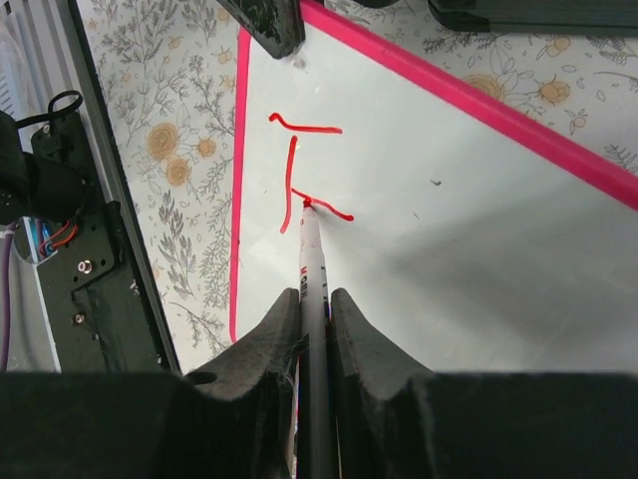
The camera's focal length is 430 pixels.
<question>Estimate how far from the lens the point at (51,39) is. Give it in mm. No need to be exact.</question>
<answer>Approximately 523 mm</answer>
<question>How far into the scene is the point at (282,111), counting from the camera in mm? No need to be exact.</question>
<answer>Approximately 175 mm</answer>
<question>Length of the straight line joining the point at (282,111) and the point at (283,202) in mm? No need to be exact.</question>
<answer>Approximately 45 mm</answer>
